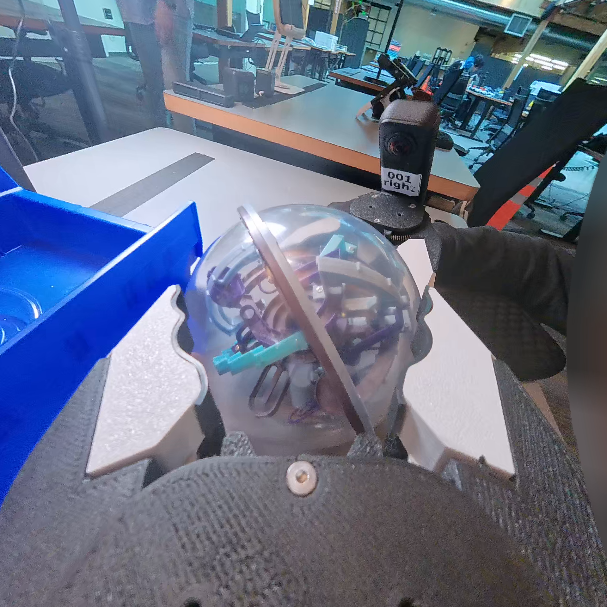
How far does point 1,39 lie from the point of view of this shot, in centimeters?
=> 123.3 centimeters
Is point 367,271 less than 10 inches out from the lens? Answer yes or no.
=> yes
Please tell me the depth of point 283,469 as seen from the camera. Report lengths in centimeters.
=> 5.1 centimeters
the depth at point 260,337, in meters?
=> 0.114 meters
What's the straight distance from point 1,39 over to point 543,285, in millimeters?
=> 2355 millimeters
